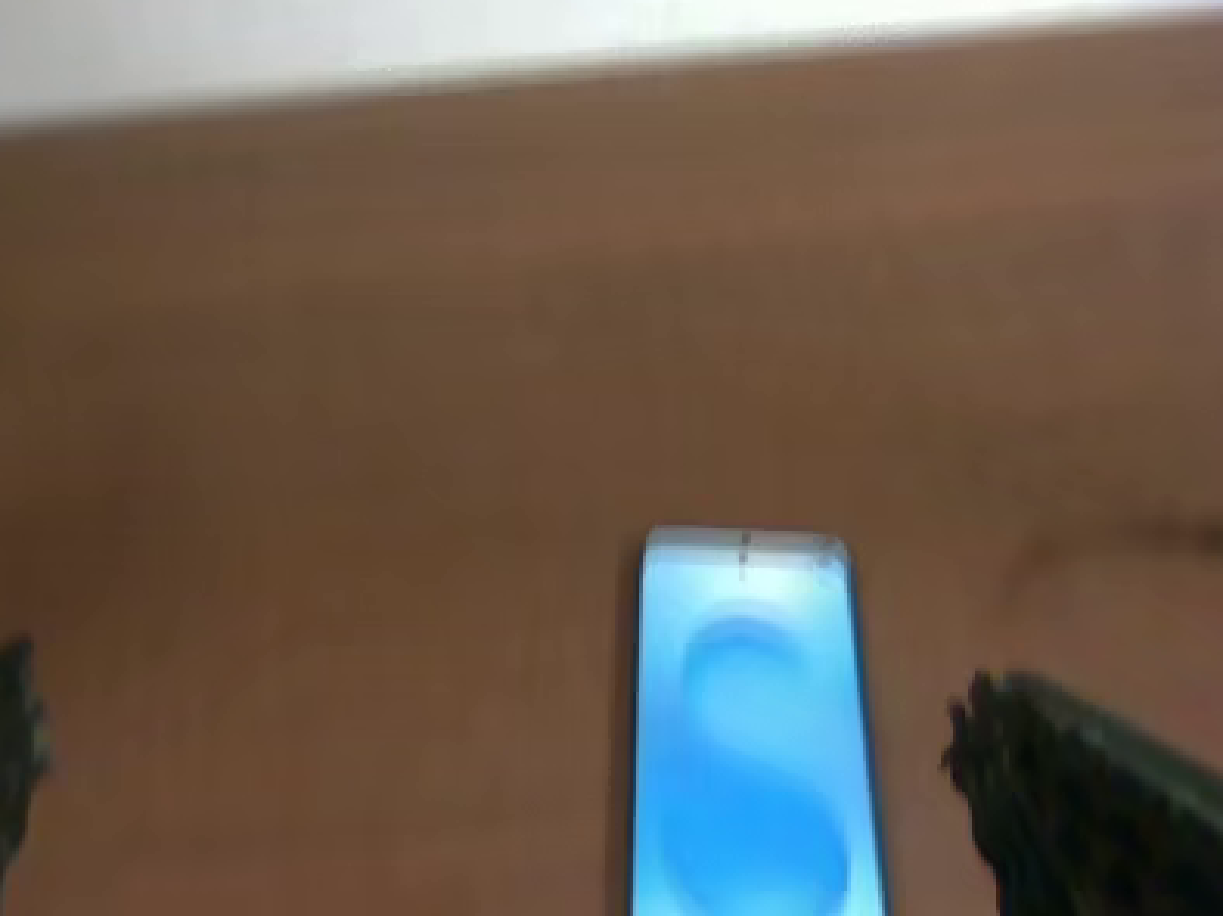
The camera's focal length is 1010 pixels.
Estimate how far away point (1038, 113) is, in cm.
52.7
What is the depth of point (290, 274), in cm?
48.6
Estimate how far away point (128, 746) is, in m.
0.344
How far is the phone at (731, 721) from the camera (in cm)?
32.9
